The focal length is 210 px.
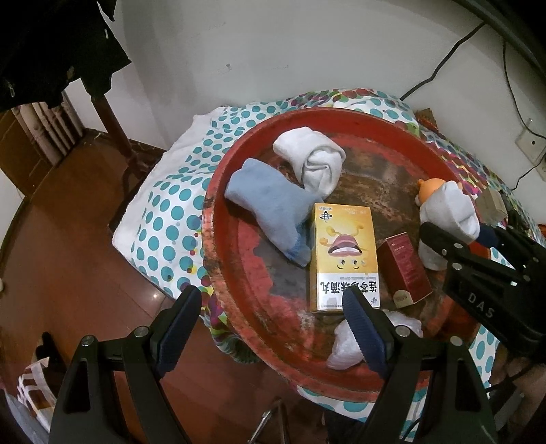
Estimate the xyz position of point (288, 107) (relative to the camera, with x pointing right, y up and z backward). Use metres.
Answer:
(0.041, 0.302, -0.447)

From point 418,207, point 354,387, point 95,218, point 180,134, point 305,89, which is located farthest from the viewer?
point 95,218

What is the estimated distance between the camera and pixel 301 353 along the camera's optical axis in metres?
0.15

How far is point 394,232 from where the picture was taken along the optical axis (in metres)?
0.20

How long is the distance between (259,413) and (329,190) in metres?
0.82

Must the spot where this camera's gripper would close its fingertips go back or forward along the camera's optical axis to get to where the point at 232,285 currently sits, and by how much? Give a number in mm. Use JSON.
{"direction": "forward", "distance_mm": 20}

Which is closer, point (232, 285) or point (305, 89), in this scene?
point (232, 285)

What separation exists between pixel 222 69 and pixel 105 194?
1103mm

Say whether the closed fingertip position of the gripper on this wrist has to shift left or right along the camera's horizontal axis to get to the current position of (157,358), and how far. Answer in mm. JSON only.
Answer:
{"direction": "left", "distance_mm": 42}

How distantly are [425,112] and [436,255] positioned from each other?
0.35 meters

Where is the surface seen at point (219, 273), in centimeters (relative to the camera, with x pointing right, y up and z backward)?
(-3.6, -2.9, -13.9)

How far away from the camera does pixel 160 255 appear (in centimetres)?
32.2

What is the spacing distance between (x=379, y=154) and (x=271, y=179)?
0.19m

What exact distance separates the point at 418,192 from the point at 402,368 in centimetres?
25.5

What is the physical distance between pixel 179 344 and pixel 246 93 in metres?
0.61

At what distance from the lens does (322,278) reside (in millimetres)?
145

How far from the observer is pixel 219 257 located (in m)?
0.15

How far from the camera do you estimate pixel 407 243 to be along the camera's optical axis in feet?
0.53

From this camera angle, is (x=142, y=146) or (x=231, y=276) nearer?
(x=231, y=276)

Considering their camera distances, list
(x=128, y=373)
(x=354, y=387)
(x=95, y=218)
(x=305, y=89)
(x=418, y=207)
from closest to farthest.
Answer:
(x=128, y=373) < (x=354, y=387) < (x=418, y=207) < (x=305, y=89) < (x=95, y=218)

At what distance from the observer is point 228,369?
655 millimetres

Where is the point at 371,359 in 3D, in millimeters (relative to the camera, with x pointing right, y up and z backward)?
(41, -52, -67)

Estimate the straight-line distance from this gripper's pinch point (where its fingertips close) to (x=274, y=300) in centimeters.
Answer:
4.4

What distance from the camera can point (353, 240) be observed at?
15.6 cm

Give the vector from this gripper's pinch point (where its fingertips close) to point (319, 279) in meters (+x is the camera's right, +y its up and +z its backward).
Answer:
(0.034, 0.001, -0.015)

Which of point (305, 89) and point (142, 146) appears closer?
point (305, 89)

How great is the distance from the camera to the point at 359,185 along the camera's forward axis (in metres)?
0.23
